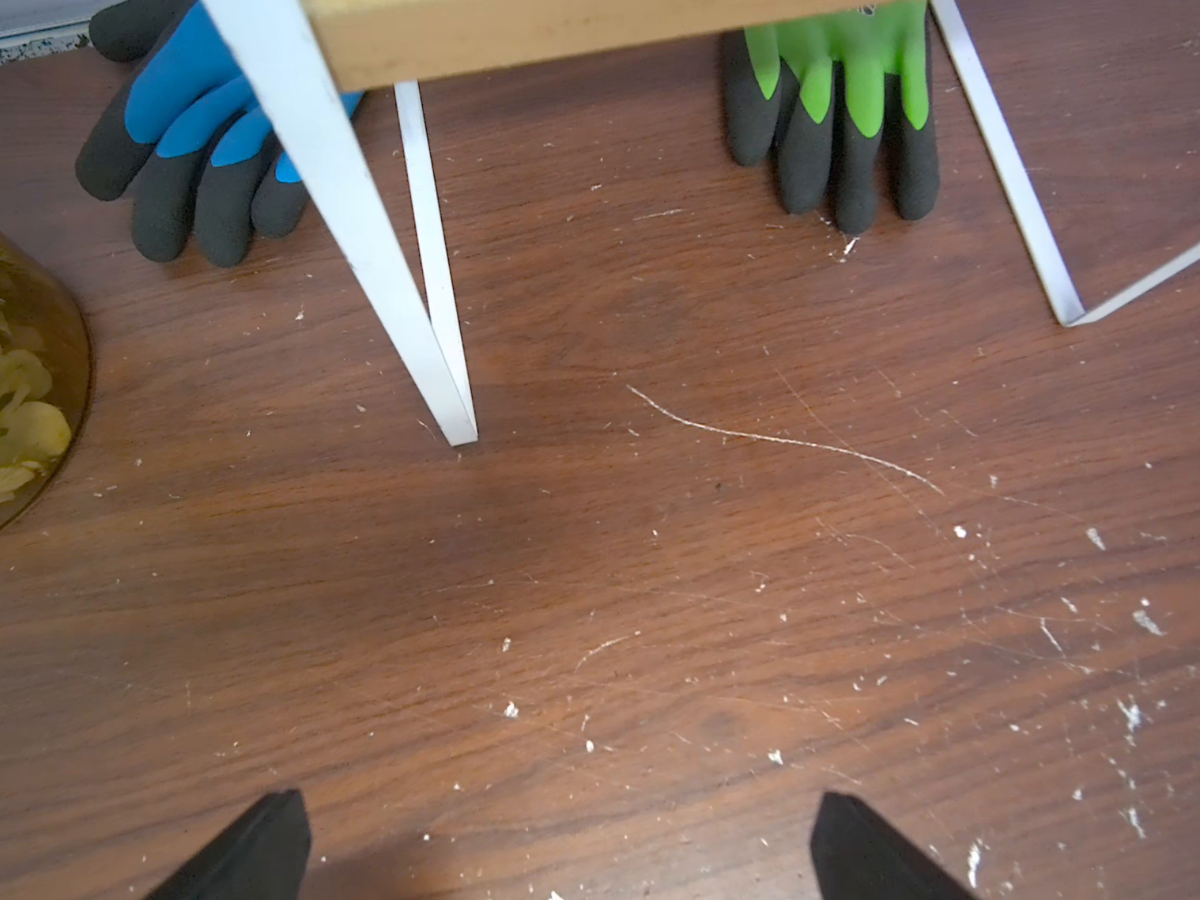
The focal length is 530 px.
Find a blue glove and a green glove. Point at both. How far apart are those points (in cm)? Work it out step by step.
Blue glove: pixel (181, 132), depth ≈ 23.3 cm
Green glove: pixel (861, 50), depth ≈ 24.3 cm
Difference across the image ≈ 30.6 cm
Depth difference = 24.3 - 23.3 = 1.0 cm
Distance = √(difference across the image² + depth difference²) = √(30.6² + 1.0²) = 30.6 cm
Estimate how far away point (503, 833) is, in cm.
20.2
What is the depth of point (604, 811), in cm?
20.4
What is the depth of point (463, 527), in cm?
22.5
